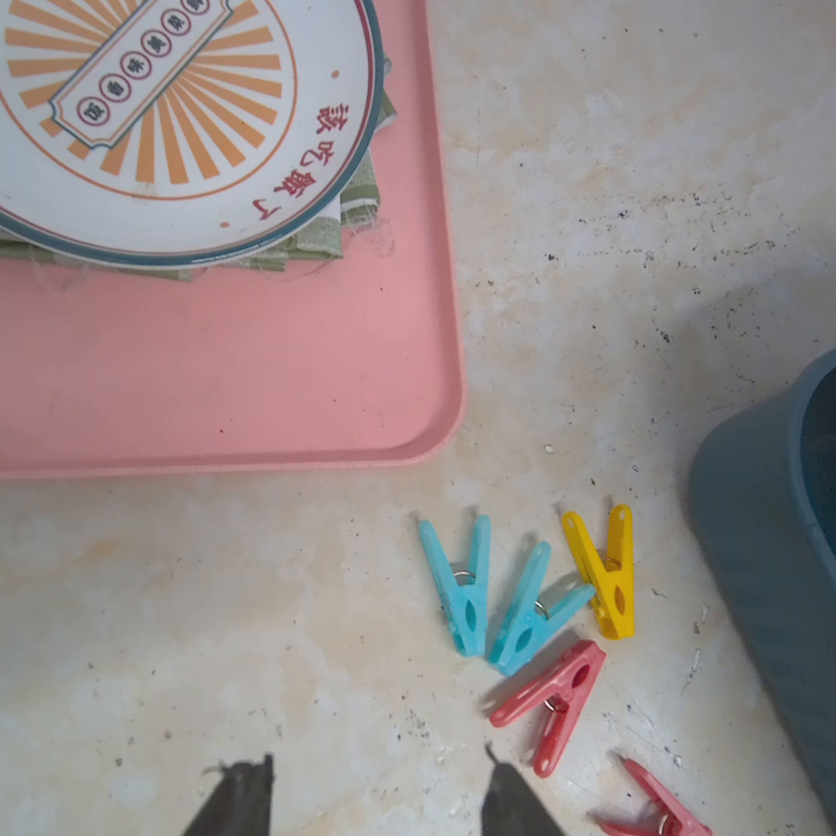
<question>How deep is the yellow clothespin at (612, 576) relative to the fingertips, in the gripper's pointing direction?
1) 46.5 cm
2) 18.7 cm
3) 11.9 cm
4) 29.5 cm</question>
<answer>3</answer>
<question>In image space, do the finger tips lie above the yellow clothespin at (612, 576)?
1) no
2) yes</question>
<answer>1</answer>
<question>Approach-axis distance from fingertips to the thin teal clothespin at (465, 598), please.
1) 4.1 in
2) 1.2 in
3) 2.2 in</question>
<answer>1</answer>
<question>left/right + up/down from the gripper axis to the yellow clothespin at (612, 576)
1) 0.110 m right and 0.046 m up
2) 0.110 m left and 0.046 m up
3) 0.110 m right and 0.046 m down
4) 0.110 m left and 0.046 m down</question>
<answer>3</answer>
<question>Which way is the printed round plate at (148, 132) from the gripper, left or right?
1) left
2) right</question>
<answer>1</answer>
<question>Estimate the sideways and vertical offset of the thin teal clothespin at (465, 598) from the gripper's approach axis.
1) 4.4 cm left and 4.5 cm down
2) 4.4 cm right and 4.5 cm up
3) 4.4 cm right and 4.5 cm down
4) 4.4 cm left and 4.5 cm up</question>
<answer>3</answer>
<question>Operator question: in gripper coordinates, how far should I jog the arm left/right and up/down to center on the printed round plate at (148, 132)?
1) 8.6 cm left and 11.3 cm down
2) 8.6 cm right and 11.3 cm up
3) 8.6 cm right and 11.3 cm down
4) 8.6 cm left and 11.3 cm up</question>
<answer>4</answer>
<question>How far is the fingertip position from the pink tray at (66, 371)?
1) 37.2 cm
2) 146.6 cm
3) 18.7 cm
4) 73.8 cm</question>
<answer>3</answer>
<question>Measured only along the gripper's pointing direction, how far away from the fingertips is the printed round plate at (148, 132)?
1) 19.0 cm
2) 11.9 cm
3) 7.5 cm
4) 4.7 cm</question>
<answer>1</answer>
